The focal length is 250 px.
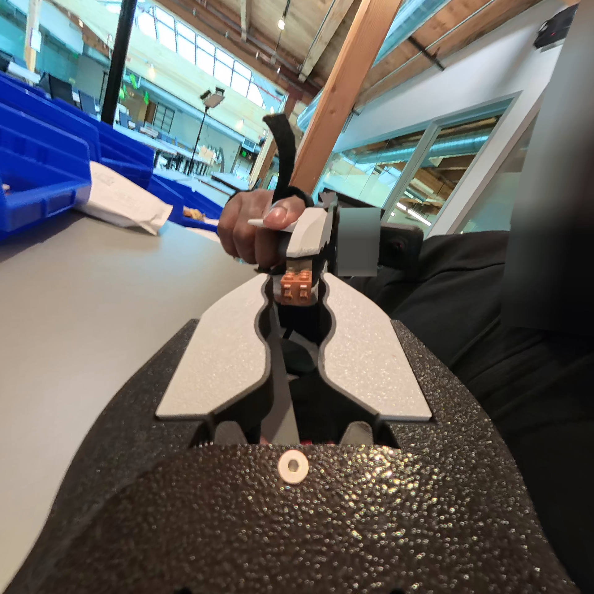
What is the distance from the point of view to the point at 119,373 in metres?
0.185

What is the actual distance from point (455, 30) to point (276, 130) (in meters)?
4.033

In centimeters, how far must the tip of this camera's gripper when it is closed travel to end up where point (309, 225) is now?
3.8

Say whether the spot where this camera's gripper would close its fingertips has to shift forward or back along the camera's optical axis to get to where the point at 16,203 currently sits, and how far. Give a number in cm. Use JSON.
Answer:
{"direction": "forward", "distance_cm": 8.3}

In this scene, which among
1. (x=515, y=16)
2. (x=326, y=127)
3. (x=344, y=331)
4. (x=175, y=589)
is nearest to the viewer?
(x=175, y=589)

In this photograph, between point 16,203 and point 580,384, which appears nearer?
point 580,384

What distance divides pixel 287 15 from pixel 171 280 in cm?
545.6

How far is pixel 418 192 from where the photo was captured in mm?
4215

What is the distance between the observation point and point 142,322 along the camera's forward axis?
245 mm

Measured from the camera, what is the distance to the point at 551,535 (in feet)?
0.440

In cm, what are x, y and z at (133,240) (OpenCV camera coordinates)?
(-26.2, -9.0, 39.8)

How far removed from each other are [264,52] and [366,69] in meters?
4.545

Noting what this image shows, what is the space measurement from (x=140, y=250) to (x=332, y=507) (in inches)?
16.97

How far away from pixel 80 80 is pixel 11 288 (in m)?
7.635

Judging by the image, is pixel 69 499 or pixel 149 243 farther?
pixel 149 243

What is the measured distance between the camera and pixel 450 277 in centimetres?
30.8

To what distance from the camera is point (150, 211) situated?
454mm

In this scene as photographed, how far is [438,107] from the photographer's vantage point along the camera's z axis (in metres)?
2.663

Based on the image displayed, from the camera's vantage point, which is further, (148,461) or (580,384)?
(580,384)

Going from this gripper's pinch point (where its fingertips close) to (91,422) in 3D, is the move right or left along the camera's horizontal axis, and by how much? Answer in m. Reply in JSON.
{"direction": "left", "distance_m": 0.122}

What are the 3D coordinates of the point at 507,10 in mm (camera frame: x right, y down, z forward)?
(1881, -2555, 2224)

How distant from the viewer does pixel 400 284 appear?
1.159 ft

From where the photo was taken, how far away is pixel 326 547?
40 millimetres

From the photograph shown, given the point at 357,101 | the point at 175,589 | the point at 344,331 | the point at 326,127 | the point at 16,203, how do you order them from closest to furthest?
1. the point at 175,589
2. the point at 344,331
3. the point at 16,203
4. the point at 326,127
5. the point at 357,101

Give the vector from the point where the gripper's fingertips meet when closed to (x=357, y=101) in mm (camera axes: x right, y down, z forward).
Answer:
(1101, -3539, 4392)

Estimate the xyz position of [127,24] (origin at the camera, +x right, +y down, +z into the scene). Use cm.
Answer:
(-71.6, -115.3, 105.6)

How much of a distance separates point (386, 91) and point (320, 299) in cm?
513.8
